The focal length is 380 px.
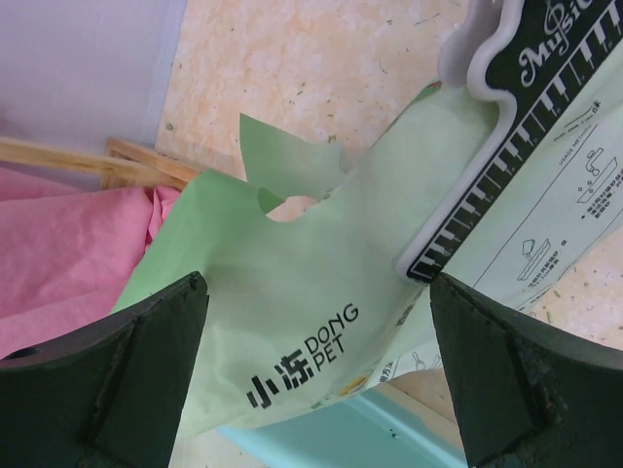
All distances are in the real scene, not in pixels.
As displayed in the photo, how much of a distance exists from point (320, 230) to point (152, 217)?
41.7 cm

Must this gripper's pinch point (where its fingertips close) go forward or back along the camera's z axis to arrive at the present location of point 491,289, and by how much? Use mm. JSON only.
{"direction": "forward", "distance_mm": 42}

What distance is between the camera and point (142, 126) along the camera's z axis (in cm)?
57.8

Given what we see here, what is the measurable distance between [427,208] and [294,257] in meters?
0.050

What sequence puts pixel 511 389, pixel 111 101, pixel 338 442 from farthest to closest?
pixel 111 101 > pixel 338 442 > pixel 511 389

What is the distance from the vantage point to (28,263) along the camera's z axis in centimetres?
38.6

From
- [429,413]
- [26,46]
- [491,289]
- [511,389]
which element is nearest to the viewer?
[511,389]

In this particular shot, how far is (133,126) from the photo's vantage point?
0.572 metres

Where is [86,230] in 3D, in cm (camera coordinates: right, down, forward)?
(-27.2, -0.5, 44.6)

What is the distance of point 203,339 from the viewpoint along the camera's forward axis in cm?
14.7

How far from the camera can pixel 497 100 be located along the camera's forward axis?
0.106 meters

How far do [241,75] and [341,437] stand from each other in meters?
0.415

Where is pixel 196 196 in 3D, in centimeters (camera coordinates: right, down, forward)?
(-4.5, -1.4, 14.2)

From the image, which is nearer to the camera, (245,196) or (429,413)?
(245,196)

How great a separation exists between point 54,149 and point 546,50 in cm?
43.5

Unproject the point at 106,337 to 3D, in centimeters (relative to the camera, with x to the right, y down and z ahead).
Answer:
(-4.7, 2.3, 8.5)

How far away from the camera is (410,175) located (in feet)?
0.391

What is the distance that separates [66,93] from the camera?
1.619 ft

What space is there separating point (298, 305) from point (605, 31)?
0.419 ft

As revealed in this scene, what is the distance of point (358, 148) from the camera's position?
380 millimetres

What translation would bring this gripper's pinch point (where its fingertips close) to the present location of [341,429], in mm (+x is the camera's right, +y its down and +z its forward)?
(15, 110, 101)

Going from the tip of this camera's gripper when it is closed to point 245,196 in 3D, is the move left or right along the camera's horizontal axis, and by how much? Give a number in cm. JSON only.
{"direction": "left", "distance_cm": 2.7}

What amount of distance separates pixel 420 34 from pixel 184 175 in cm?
29.4

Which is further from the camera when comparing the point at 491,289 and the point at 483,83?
the point at 491,289

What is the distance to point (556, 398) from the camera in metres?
0.070

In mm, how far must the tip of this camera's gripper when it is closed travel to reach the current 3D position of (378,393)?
160

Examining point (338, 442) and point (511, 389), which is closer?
point (511, 389)
